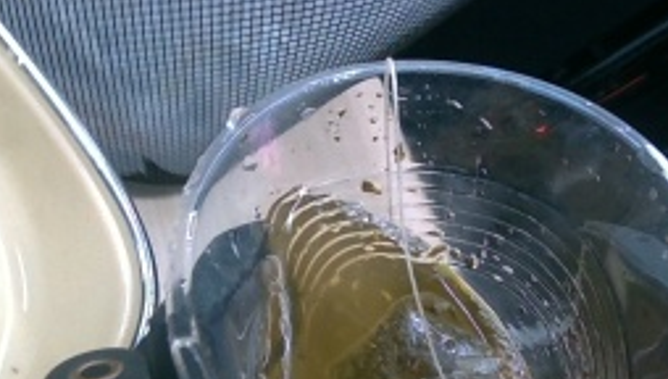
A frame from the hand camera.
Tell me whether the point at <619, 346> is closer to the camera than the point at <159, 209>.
yes
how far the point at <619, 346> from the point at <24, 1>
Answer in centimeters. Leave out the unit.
23
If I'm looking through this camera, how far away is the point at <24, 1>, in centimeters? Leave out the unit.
23
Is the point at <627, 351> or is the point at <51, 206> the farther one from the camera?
point at <51, 206>
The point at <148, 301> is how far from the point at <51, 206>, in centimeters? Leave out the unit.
3
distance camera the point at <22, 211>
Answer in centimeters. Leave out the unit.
13
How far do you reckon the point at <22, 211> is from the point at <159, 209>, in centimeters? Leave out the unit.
17
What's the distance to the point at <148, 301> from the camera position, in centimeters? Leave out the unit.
12
